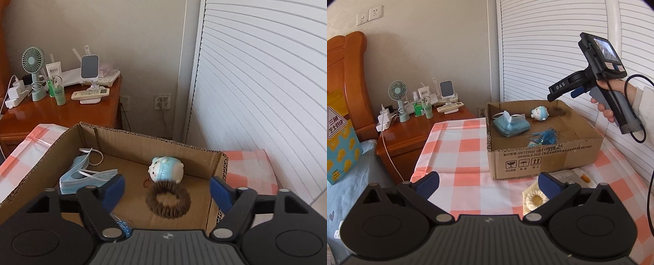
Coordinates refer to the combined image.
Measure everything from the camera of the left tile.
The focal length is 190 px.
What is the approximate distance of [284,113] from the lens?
297mm

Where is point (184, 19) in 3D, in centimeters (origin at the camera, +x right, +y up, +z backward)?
(8.7, 49.0, -70.6)

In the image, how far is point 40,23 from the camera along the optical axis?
1.950 feet

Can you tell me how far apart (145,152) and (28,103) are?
619 millimetres

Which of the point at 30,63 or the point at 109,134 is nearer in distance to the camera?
the point at 109,134

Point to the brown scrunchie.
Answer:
(168, 199)

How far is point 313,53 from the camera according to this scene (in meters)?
0.205

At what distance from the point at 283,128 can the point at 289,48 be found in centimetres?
15.0

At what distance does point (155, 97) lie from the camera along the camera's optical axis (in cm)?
93.9

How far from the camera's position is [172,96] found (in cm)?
94.6

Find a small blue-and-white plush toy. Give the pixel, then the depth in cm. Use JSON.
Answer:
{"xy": [166, 170], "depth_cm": 25.3}

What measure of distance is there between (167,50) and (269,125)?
23.89 inches

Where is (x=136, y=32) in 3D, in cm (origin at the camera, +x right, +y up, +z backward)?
(-11.8, 43.0, -72.2)

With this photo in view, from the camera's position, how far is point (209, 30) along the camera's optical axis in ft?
1.994

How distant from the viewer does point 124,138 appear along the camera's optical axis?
0.292 metres

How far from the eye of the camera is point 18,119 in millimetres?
520

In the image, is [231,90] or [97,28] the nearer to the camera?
[231,90]

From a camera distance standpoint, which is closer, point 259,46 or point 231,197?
point 231,197

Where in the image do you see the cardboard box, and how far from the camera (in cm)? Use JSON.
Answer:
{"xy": [149, 140], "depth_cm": 28.0}

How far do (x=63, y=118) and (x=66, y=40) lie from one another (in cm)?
41.2
